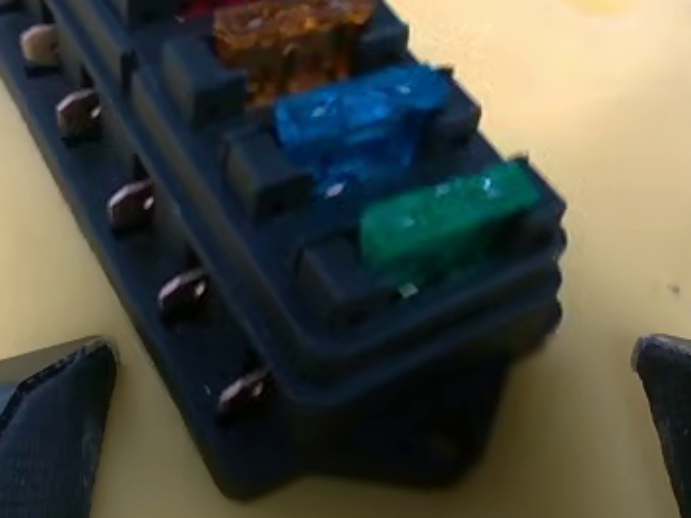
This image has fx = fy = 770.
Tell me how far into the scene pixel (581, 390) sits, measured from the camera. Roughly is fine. 4 in
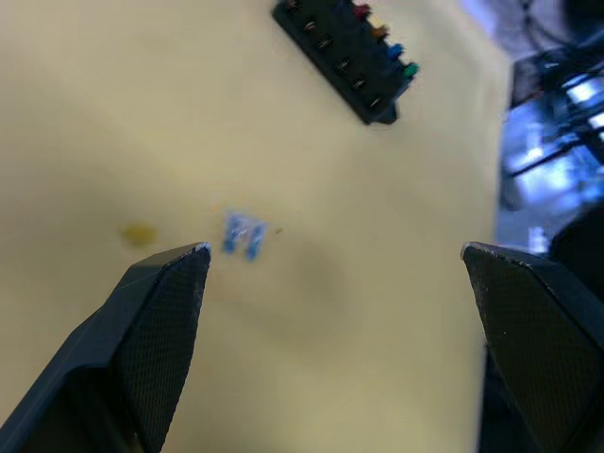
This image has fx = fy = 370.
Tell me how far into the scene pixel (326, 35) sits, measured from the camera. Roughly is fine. 9 in
